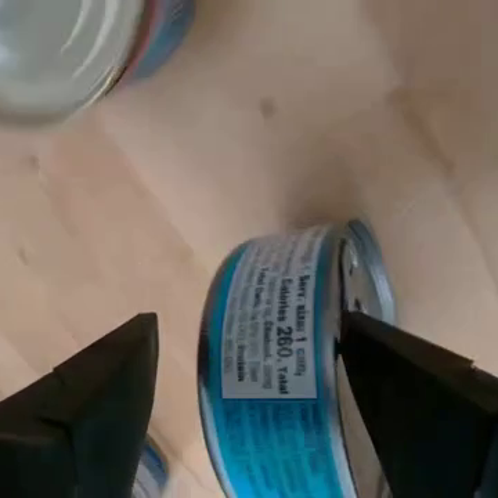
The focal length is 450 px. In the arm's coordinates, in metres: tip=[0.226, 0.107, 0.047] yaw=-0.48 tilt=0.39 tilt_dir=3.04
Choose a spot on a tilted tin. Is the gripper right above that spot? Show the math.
Tilted tin: pixel (292, 352)
Where the gripper would land: (260, 331)
Error right in the image ≈ 0.010 m
Error up in the image ≈ 0.009 m (measured parallel to the ground, though from here the point appears below the landing spot)
Image right, in the arm's axes = (cos(yaw), sin(yaw)) = (cos(-0.48), sin(-0.48)) = (0.887, -0.462)
Image up, in the arm's axes = (-sin(yaw), cos(yaw)) = (0.462, 0.887)
Move = error right × image right + error up × image up = 0.010 × (0.887, -0.462) + 0.009 × (0.462, 0.887) = (0.013, 0.003) m
Target = tip + move = (0.226, 0.107) + (0.013, 0.003) = (0.239, 0.110) m
Distance to move = √(0.013² + 0.003²) = 0.013 m
Lined up (within 0.02 m)? 0.013 < 0.02, so yes
